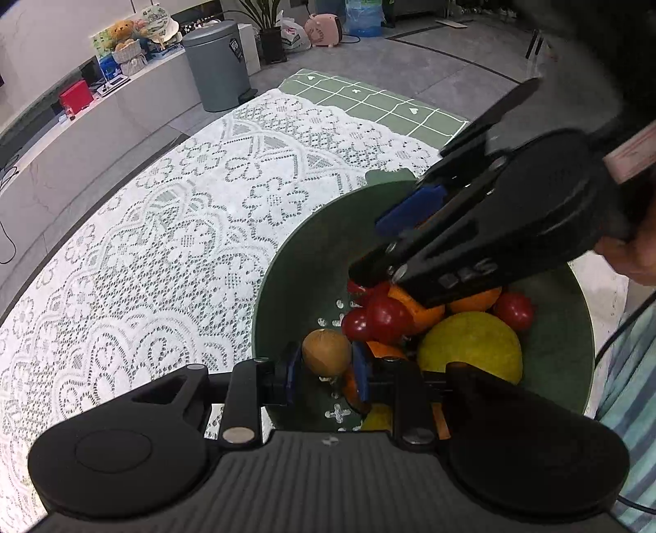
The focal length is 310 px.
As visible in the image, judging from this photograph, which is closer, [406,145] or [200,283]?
[200,283]

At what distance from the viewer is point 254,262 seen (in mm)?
267

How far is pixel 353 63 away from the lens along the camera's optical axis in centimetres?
141.9

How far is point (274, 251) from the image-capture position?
0.27 metres

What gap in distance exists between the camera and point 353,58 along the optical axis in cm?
147.0

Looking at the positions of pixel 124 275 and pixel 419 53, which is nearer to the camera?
pixel 124 275

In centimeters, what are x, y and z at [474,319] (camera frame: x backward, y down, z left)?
(-17.1, 2.8, -8.8)

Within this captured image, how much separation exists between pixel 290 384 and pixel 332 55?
1.94 meters

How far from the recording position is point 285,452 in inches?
2.18

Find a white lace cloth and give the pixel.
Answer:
[156,229]

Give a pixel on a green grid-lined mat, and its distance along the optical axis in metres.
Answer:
[381, 102], 0.401 metres

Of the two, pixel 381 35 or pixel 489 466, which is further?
pixel 381 35

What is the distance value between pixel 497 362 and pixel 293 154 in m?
0.30

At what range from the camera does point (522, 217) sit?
71 mm

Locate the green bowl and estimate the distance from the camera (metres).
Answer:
[286,262], 0.175 metres

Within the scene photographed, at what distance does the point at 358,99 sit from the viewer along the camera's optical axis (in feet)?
1.34

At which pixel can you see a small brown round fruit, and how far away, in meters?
[326,352], 0.144 meters

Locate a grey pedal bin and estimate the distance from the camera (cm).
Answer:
[217, 69], 103.3 cm

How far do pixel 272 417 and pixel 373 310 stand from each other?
92mm

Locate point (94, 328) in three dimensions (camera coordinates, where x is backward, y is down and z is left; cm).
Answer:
(-23.9, 5.5, 23.8)

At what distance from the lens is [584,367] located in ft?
0.42

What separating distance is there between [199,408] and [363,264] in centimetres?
11.6
